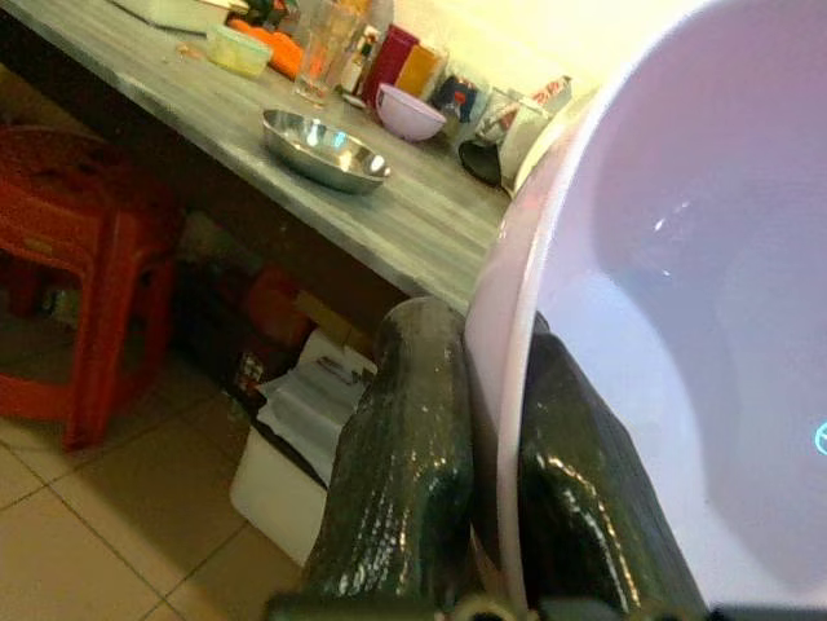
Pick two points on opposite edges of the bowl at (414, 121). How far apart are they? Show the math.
Physical size ~ 11.7 cm
Edges: (378, 100), (435, 133)
Apparent size = sqrt((435 - 378)**2 + (133 - 100)**2) = 66 px
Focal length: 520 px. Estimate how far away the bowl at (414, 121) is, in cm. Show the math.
Depth = focal length * physical size / apparent size = 520 * 11.7 / 66 = 92.2 cm
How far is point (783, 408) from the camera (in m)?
0.135
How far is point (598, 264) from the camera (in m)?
0.122
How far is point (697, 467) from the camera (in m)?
0.135
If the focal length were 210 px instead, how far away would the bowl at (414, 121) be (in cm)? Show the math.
Depth = focal length * physical size / apparent size = 210 * 11.7 / 66 = 37.2 cm
